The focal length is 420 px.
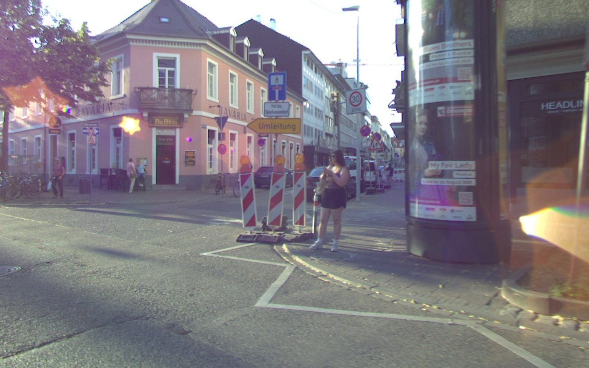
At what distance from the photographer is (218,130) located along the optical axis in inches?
1006

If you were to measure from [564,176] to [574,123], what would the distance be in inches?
47.7

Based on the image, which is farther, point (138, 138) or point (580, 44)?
point (138, 138)

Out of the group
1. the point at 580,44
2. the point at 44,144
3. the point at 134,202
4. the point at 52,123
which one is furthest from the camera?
the point at 44,144

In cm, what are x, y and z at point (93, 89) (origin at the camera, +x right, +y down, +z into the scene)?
(-1041, -478, 2100)

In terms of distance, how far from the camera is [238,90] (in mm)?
28462

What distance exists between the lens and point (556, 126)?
1003 centimetres

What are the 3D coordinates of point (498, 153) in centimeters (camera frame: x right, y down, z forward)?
(289, -43, 605)

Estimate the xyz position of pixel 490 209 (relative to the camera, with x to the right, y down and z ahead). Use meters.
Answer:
(2.75, 0.33, 6.03)

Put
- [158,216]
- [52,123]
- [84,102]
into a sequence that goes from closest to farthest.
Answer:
[158,216], [84,102], [52,123]

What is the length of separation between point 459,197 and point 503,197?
612 millimetres

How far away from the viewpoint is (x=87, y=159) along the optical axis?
2549 centimetres

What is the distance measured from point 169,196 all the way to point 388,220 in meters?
13.7

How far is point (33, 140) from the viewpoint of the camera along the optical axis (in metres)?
31.2

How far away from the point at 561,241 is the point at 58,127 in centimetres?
2917

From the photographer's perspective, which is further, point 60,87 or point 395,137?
point 395,137

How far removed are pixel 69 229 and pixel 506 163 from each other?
9.27 meters

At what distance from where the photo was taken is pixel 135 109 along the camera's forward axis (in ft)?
73.3

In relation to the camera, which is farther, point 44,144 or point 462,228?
point 44,144

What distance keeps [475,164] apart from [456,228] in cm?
92

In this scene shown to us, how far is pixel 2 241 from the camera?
8.20 meters

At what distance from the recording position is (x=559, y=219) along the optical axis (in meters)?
10.0

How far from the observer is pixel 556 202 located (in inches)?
395
